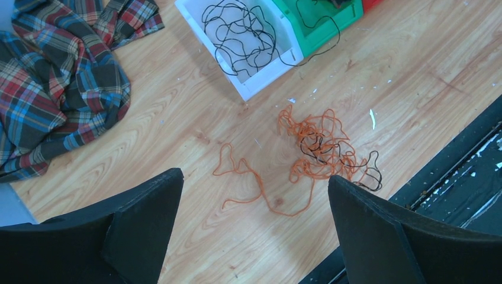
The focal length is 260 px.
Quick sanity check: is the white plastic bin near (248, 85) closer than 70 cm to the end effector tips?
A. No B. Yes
B

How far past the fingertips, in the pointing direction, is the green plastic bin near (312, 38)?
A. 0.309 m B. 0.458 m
A

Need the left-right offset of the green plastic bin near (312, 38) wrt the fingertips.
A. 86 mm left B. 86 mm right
B

